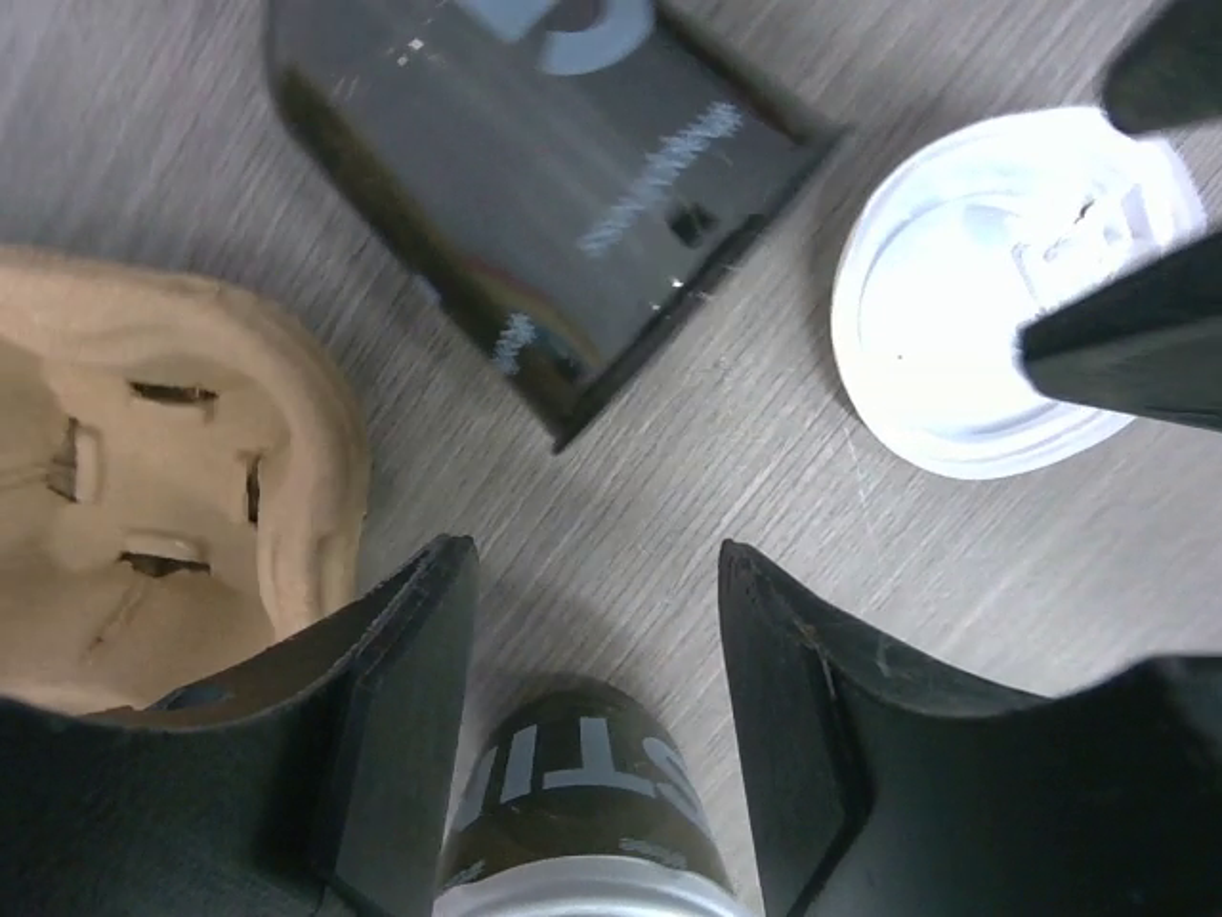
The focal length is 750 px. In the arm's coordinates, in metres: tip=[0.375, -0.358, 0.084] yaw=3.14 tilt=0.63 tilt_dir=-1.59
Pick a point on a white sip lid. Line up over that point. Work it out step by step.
White sip lid: pixel (1024, 211)
Where the gripper would land: (594, 470)
Offset right in the picture ≈ 0.113 m
Offset up in the picture ≈ 0.071 m
Picture right, in the arm's axes = (cos(yaw), sin(yaw)) = (cos(3.14), sin(3.14)) = (-1.000, 0.002)
Picture up, in the arm's axes = (-sin(yaw), cos(yaw)) = (-0.002, -1.000)
Move = offset right × picture right + offset up × picture up = 0.113 × (-1.000, 0.002) + 0.071 × (-0.002, -1.000) = (-0.113, -0.071) m
New position = tip + move = (0.375, -0.358) + (-0.113, -0.071) = (0.262, -0.429) m
Length of the move = √((-0.113)² + (-0.071)²) = 0.133 m
Lined up already (within 0.02 m)? 0.133 ≥ 0.02, so no
